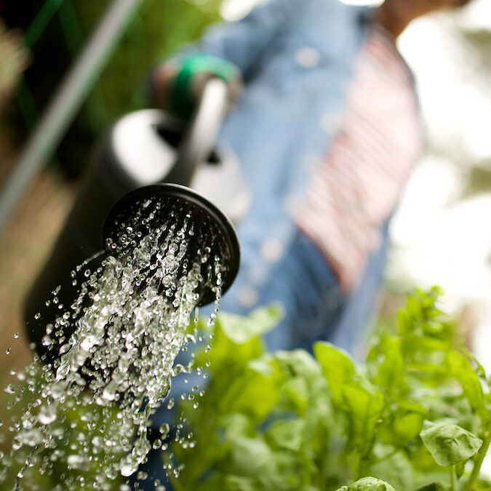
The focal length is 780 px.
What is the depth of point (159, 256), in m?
0.660
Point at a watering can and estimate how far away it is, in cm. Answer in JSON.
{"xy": [137, 181], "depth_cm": 83.6}
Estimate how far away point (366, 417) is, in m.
0.669
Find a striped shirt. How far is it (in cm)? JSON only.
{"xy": [364, 162], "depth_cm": 154.2}
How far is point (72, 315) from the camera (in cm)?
65.5
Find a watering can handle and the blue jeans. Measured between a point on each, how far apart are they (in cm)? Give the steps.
Watering can handle: at (201, 131), depth ≈ 81.2 cm
Blue jeans: at (293, 330), depth ≈ 139.9 cm
Offset across the image ≈ 28.2 cm
Depth offset = 139.9 - 81.2 = 58.7 cm
Total distance = √(offset across the image² + depth offset²) = √(28.2² + 58.7²) = 65.1 cm
